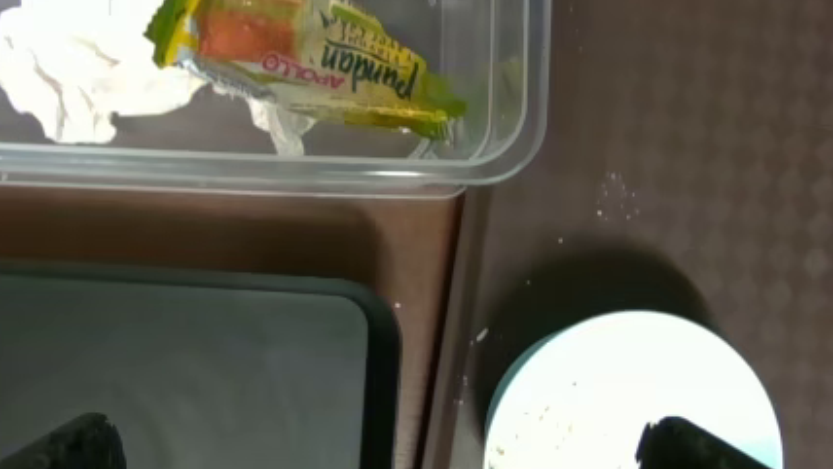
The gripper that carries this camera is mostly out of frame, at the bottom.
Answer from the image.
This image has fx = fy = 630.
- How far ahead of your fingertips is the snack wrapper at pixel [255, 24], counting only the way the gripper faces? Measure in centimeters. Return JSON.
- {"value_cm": 16.3}
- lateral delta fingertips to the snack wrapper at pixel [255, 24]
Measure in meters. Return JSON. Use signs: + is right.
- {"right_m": -0.044}
